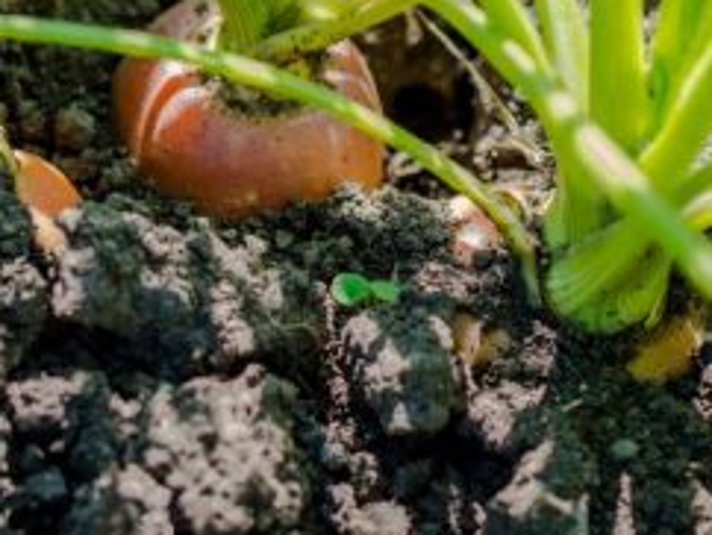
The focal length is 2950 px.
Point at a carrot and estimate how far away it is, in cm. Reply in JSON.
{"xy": [233, 136], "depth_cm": 47.9}
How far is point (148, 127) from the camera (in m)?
0.487
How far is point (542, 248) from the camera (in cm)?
46.8
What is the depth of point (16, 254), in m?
0.444
